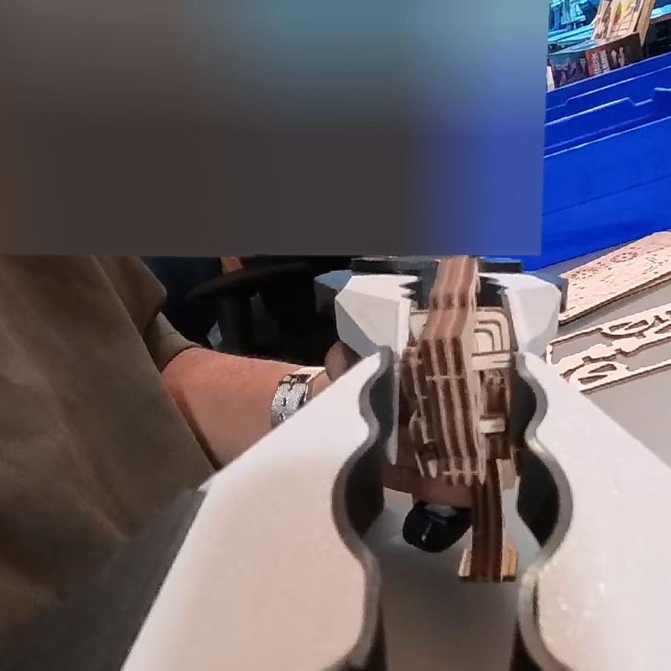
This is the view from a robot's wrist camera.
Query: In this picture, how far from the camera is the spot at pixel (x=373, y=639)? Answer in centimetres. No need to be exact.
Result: 7
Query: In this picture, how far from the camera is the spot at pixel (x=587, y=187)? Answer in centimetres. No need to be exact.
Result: 61
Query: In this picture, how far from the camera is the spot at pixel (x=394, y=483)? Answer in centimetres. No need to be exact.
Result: 28
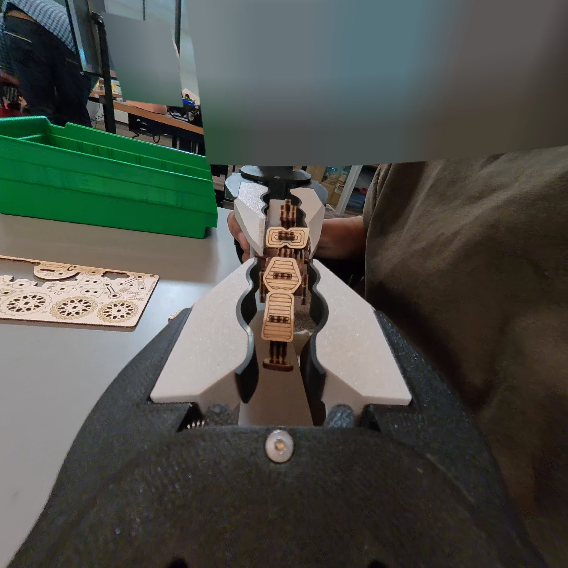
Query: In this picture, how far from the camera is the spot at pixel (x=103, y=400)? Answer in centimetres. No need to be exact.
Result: 6
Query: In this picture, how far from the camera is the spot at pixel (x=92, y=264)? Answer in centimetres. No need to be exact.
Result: 29
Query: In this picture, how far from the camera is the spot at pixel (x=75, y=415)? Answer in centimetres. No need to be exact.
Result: 16
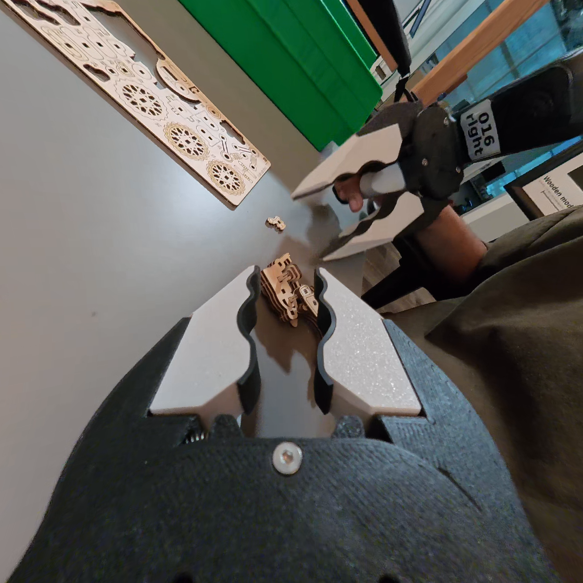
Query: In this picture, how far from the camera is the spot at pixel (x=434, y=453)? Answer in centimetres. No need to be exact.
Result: 5
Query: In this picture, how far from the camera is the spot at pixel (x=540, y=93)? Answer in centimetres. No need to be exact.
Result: 15
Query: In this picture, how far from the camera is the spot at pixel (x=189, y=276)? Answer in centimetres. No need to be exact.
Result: 15
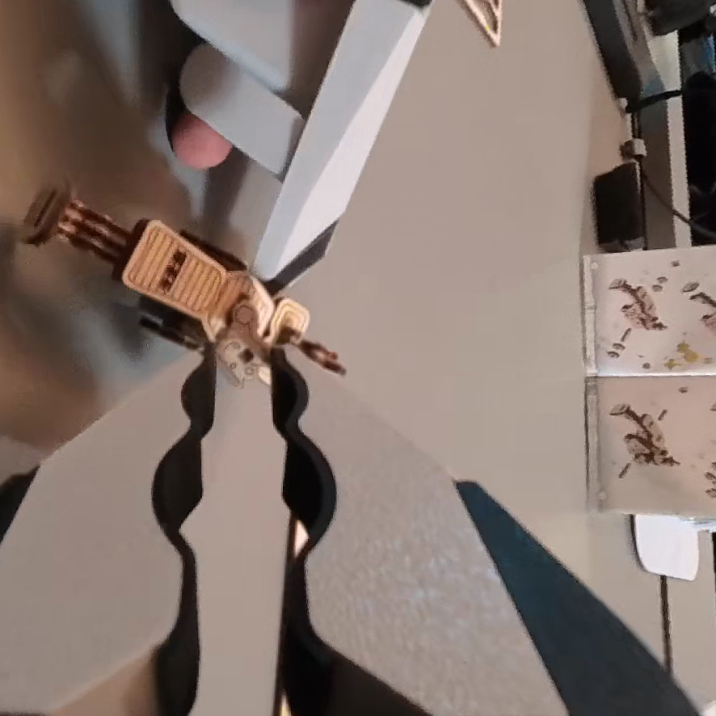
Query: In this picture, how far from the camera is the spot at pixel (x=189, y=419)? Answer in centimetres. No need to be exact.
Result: 10
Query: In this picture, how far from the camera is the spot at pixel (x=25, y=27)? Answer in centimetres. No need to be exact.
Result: 16
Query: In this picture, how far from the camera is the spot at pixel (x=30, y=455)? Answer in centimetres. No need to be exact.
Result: 14
